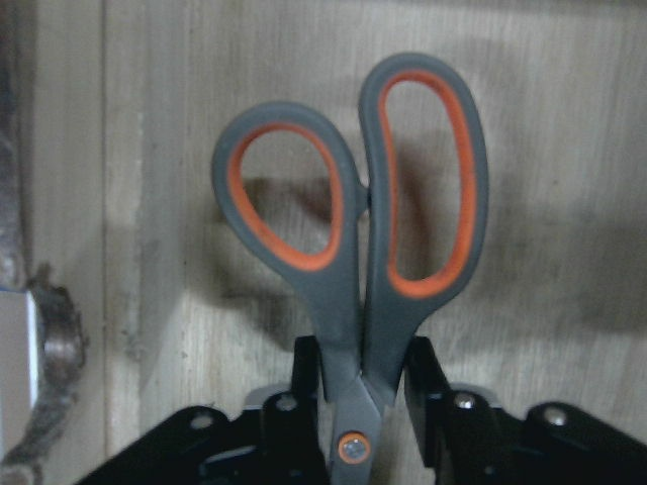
Of the point at (x=448, y=220) and the point at (x=113, y=401), the one nearer the lens is the point at (x=113, y=401).
Checking the point at (x=392, y=416) against the point at (x=363, y=433), the farther from the camera turns out to be the point at (x=392, y=416).
The distance between the lens and the point at (x=514, y=162) is 6.2 inches.
In this image, the depth of the point at (x=313, y=105) is roughly 5.9 inches.
The distance from the camera to the point at (x=299, y=66) is 5.9 inches.
Between the point at (x=363, y=433) and the point at (x=448, y=220), the distance is 2.9 inches.
